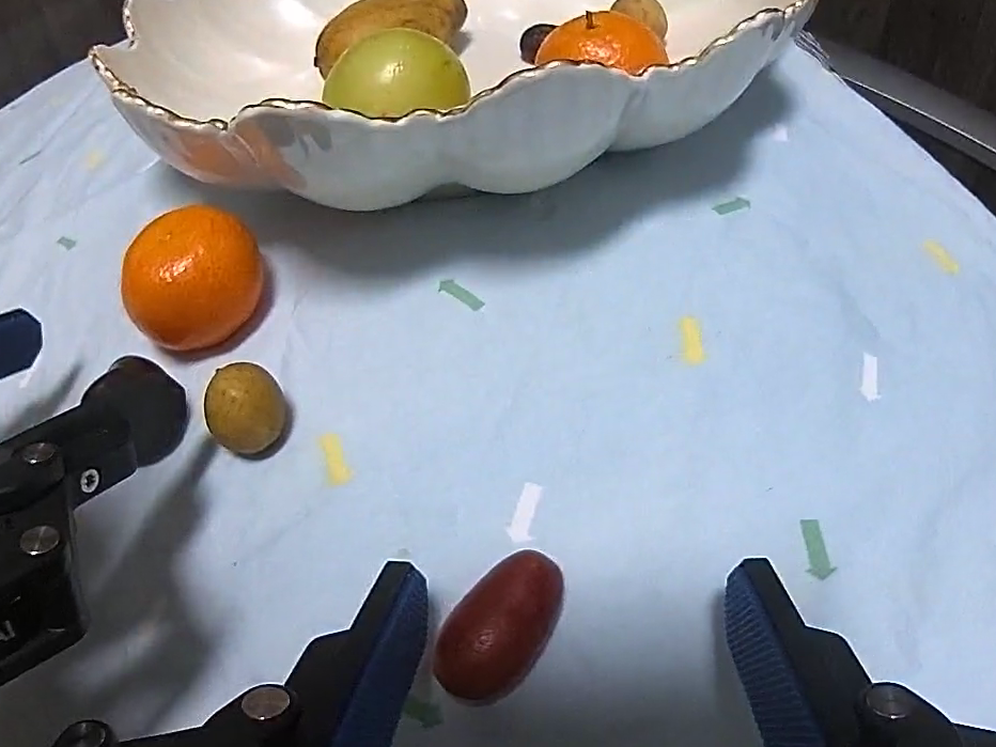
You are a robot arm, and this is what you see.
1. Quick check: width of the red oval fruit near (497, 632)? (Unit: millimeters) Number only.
18
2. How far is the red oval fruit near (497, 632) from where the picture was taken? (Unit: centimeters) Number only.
11.8
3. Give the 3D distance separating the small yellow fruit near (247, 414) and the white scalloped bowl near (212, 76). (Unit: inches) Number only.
7.2
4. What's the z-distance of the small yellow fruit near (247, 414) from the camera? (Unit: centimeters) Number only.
14.6
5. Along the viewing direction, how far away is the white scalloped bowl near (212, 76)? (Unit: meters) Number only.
0.228
